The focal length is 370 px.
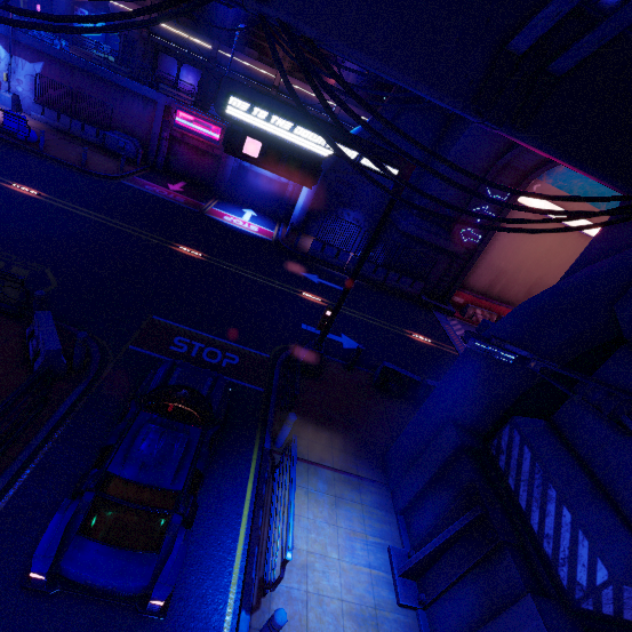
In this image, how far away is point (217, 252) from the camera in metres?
18.2

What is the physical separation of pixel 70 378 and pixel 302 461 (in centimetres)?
596

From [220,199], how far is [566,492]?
25.0 meters

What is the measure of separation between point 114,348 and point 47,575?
6273mm

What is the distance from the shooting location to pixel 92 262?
1301cm

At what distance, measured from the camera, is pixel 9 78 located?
2215cm

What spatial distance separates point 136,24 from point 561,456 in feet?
34.5

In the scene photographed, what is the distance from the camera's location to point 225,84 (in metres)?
8.60

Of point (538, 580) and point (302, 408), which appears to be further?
point (302, 408)

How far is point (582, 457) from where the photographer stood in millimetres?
6432

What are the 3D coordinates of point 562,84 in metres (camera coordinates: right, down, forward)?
(4.31, -4.07, 6.49)

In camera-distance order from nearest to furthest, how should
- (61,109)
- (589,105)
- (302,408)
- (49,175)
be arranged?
1. (589,105)
2. (302,408)
3. (49,175)
4. (61,109)

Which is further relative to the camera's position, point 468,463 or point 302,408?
point 302,408

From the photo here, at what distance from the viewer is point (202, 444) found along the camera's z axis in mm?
6828

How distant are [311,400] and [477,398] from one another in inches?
196

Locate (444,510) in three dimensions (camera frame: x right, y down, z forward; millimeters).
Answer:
(2676, 4080, 7978)

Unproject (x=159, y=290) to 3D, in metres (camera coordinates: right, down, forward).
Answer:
(-5.83, -0.95, 13.28)

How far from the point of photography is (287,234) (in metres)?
23.8

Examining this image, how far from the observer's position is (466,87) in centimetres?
647

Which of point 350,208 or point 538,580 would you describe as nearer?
point 538,580

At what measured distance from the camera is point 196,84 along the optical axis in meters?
28.3

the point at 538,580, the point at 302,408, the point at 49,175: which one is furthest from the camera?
the point at 49,175

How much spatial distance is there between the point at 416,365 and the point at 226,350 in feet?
29.1
